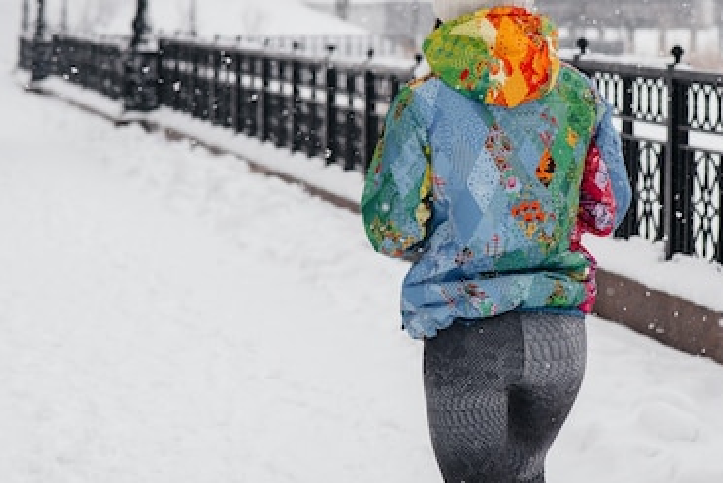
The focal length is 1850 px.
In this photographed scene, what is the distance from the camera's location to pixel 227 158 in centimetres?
1869

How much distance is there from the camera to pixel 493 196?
404 cm

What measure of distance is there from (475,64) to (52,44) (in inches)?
1373

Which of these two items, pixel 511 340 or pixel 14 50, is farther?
pixel 14 50

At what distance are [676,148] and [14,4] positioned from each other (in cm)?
6945

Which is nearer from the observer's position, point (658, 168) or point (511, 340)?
point (511, 340)

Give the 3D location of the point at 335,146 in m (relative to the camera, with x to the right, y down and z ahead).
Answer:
(-0.22, -0.83, 16.19)

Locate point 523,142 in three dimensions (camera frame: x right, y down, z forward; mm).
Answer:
(354, -216, 4049)

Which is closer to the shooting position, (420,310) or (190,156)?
(420,310)

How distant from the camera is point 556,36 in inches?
161

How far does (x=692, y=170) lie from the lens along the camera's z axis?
9172mm

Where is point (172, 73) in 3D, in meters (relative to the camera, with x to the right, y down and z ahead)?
(-2.45, -2.18, 24.18)

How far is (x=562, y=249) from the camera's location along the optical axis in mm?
4129

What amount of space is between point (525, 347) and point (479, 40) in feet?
2.25

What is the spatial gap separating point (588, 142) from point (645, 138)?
5.65m

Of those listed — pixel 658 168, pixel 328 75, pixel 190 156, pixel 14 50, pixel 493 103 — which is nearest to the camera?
pixel 493 103

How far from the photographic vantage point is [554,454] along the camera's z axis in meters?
7.27

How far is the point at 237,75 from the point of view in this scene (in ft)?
64.5

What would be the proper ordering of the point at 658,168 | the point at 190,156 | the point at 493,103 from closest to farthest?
the point at 493,103, the point at 658,168, the point at 190,156

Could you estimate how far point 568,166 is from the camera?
4.10 metres

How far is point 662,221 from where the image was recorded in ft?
31.2

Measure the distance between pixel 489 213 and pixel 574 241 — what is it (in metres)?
0.27

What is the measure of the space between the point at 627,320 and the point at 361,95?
636cm
